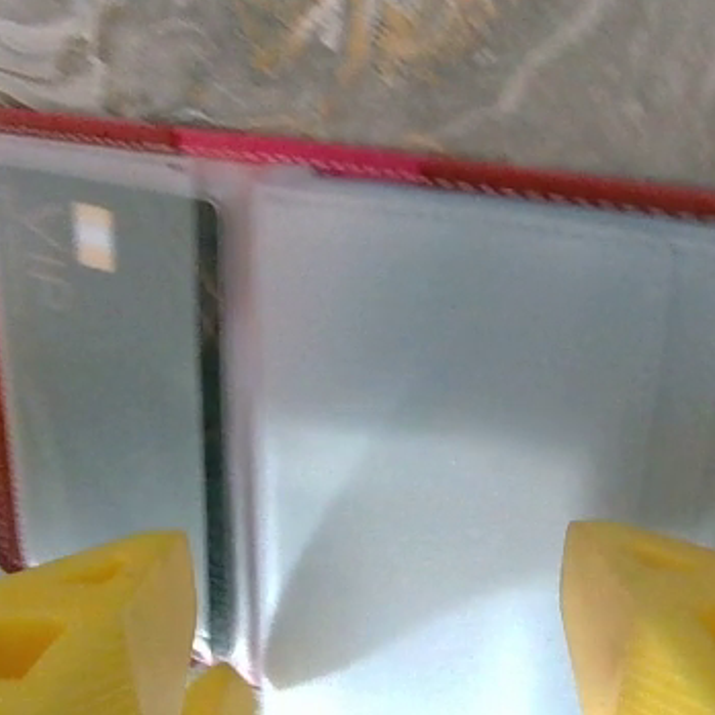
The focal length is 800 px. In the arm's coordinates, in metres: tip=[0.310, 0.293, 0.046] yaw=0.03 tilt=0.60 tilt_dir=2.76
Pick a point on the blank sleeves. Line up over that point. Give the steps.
Blank sleeves: at (490, 404)
Going straight down, the gripper lands at: (471, 474)
Gap right in the picture ≈ 0.002 m
Gap up in the picture ≈ 0.012 m
Picture right, in the arm's axes = (cos(yaw), sin(yaw)) = (cos(0.03), sin(0.03)) = (1.000, 0.030)
Picture up, in the arm's axes = (-sin(yaw), cos(yaw)) = (-0.030, 1.000)
Move = gap right * picture right + gap up * picture up = 0.002 * (1.000, 0.030) + 0.012 * (-0.030, 1.000) = (0.002, 0.012) m
Goal = tip + move = (0.310, 0.293) + (0.002, 0.012) = (0.312, 0.305) m
Length of the move = sqrt(0.002^2 + 0.012^2) = 0.012 m
Lined up before moving (within 0.02 m)? 0.012 < 0.02, so yes
